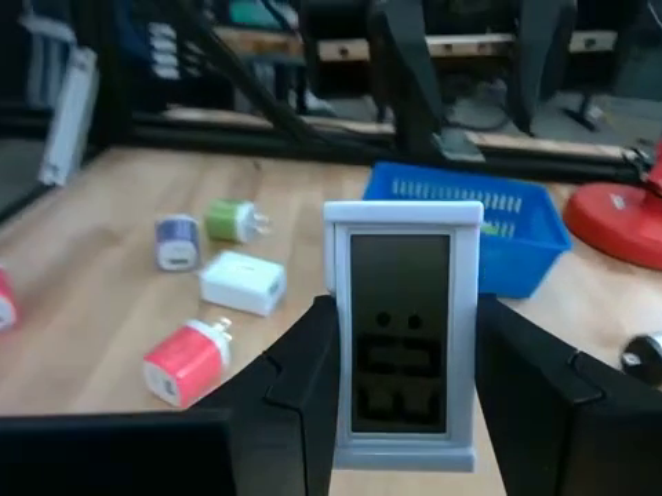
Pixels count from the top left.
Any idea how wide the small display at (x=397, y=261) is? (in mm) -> 22
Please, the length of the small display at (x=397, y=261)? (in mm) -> 48
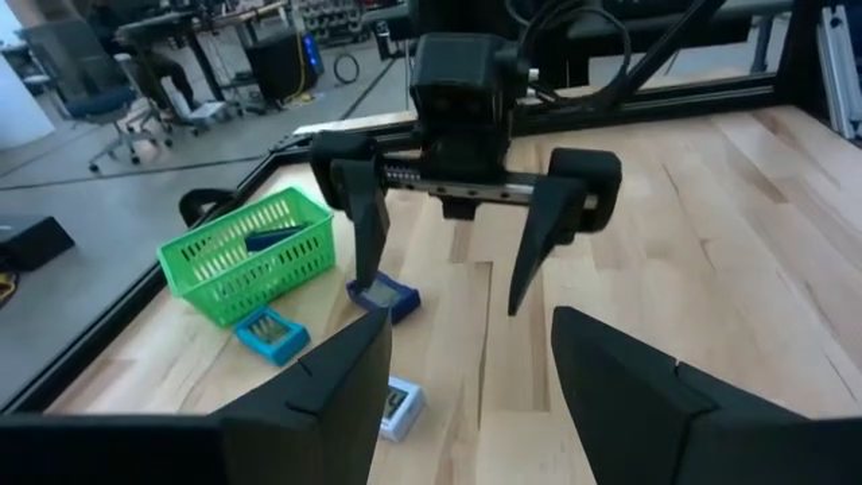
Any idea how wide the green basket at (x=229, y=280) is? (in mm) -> 145
